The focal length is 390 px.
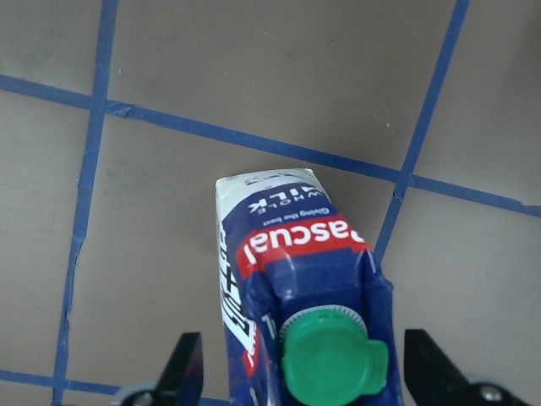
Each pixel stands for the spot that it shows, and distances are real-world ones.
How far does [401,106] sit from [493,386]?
23.0 centimetres

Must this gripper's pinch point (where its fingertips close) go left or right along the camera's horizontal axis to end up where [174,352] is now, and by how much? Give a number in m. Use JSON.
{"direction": "left", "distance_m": 0.045}

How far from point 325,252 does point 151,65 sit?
0.660 ft

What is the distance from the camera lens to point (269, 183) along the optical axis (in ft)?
0.676

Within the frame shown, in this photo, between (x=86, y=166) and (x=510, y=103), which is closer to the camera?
(x=86, y=166)

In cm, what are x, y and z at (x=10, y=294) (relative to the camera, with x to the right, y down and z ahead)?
(-20.9, 7.4, 30.6)

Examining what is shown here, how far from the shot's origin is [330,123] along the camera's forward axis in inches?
11.60

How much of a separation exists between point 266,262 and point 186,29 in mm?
197

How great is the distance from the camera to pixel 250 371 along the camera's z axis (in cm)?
17.2

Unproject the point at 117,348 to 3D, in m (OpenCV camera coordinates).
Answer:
(-0.134, 0.125, 0.329)

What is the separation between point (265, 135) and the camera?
292 mm

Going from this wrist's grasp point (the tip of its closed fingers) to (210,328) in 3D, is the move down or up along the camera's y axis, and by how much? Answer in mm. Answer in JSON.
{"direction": "down", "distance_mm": 49}

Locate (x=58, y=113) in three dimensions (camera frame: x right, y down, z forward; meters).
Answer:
(-0.152, -0.061, 0.273)

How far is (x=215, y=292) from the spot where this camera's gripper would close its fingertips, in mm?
176

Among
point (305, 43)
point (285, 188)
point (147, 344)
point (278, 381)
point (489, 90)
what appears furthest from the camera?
point (147, 344)

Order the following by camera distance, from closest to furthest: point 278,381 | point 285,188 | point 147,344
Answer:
point 278,381
point 285,188
point 147,344

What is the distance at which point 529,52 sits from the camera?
0.969ft

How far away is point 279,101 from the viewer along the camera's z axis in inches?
11.28

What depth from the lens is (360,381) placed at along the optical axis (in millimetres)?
128

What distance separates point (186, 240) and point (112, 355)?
123 mm

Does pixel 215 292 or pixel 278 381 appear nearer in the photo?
pixel 278 381

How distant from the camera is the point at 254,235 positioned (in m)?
0.145

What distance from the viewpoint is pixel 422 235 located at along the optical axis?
32.9cm

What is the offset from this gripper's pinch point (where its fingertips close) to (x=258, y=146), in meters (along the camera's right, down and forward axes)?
(-0.024, -0.100, 0.134)

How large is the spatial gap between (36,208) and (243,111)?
17.0cm

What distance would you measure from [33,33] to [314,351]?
27.0 cm
